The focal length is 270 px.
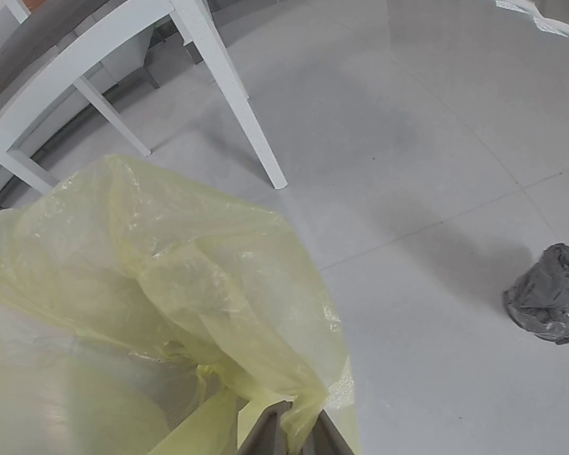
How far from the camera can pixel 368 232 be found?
1.444 ft

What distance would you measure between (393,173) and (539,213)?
0.890 ft

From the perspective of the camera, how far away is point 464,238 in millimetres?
383

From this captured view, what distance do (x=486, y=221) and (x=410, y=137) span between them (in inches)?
8.93

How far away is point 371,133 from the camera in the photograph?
1.811 feet

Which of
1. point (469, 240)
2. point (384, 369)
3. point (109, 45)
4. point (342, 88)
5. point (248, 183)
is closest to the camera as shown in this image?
point (109, 45)

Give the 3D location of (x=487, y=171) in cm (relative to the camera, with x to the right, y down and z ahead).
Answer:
(36.8, -11.3, 42.6)

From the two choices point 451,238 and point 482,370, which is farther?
point 451,238

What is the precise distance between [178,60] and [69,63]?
1130mm

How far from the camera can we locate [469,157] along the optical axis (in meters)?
0.452

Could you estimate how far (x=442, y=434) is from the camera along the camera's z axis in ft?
0.849

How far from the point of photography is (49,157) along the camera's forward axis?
1.269m

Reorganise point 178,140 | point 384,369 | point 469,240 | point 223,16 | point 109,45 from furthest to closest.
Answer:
point 223,16 > point 178,140 > point 469,240 > point 384,369 > point 109,45

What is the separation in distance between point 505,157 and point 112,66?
128.1 cm

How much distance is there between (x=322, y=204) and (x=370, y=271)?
155 millimetres

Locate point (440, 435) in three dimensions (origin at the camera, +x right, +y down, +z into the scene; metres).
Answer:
(0.204, 0.264, 0.259)

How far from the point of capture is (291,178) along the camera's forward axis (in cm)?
55.3

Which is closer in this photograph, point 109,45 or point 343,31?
point 109,45

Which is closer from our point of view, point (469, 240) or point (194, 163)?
point (469, 240)

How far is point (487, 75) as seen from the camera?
0.552 m

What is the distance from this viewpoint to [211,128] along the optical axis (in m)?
0.745

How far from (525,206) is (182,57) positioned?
1441 millimetres

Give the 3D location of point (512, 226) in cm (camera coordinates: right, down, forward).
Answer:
(37.0, -1.2, 36.4)
